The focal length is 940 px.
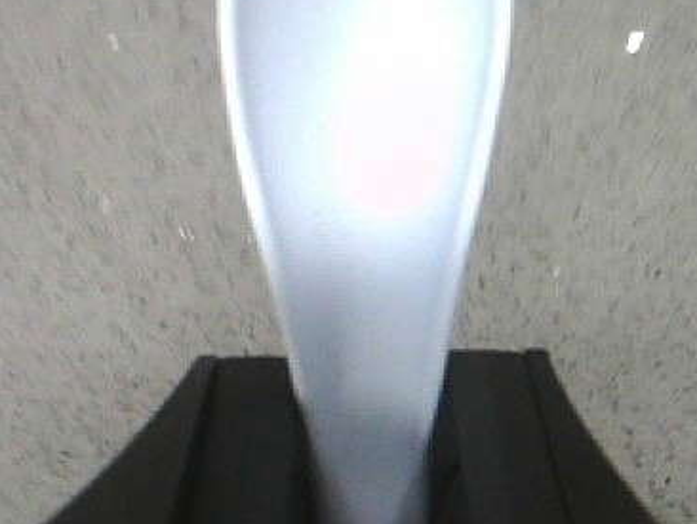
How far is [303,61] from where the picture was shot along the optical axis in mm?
105

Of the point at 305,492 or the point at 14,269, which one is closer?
the point at 305,492

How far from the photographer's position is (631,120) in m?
0.37

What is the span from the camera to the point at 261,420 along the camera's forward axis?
0.10 m

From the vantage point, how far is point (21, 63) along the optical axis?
401 millimetres

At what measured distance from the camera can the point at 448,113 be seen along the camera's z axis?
10.6 centimetres

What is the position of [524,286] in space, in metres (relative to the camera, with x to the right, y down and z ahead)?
(0.065, 0.009, 0.350)

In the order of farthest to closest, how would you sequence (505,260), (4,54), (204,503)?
1. (4,54)
2. (505,260)
3. (204,503)

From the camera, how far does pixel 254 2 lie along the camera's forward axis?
10.0 cm

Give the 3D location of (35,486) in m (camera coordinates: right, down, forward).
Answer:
(-0.107, 0.076, 0.335)

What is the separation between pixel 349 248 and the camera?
0.11 metres

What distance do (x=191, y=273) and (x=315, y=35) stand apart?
0.861 ft

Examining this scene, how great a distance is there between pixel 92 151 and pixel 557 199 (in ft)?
0.61

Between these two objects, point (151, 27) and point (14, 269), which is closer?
point (14, 269)

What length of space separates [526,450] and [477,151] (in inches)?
1.29

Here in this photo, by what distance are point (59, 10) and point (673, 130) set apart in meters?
0.27

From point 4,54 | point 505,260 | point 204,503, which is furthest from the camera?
point 4,54

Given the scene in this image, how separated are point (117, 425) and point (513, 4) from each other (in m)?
0.23

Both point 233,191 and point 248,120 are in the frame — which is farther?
point 233,191

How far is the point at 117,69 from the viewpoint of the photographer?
397 mm

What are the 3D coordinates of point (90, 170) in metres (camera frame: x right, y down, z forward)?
(-0.103, -0.037, 0.379)

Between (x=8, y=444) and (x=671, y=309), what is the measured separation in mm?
240

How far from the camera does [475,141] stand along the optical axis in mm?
104
